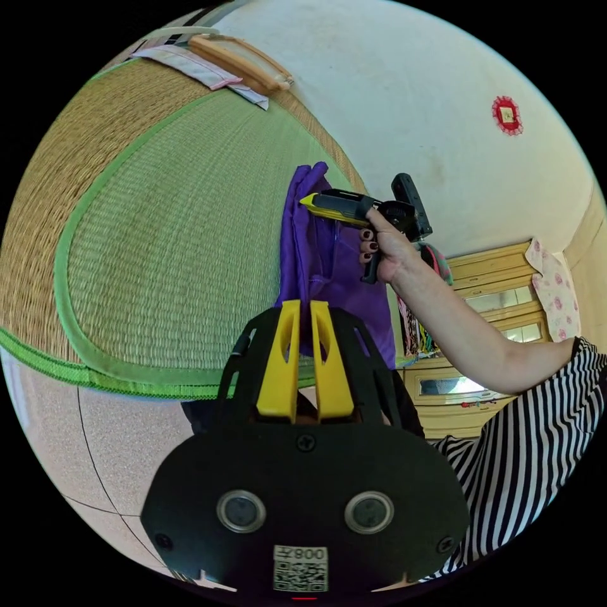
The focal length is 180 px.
Question: Checking: how far is the green-edged woven straw mat @ (x=158, y=253) from my camera right now? A rough figure will do.
Answer: 127 mm

Question: How far does the camera sit from the surface at (x=332, y=156)? A rough figure will do.
Answer: 612 mm

Question: Give an estimate of the distance between the surface at (x=332, y=156) and the green-edged woven straw mat @ (x=158, y=253). A rough figure will do.
Answer: 837 mm

Question: Range to the surface at (x=237, y=229)? A rough figure will do.
Answer: 208 mm

